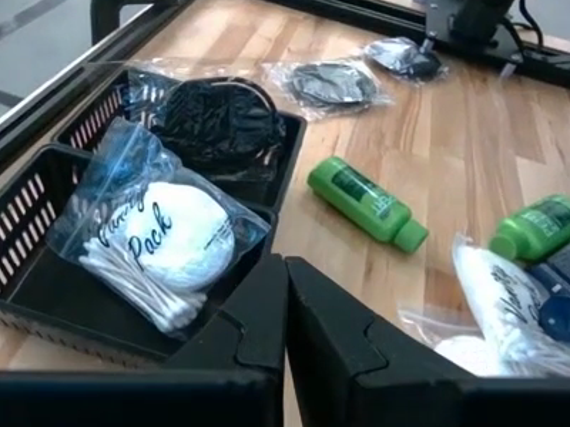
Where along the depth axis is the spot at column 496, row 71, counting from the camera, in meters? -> 0.65m
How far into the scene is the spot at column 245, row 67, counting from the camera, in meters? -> 0.52m
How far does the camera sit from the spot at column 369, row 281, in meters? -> 0.34m
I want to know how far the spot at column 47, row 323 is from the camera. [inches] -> 8in
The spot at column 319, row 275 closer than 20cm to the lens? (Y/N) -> Y
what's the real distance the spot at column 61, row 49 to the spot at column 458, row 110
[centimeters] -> 222cm
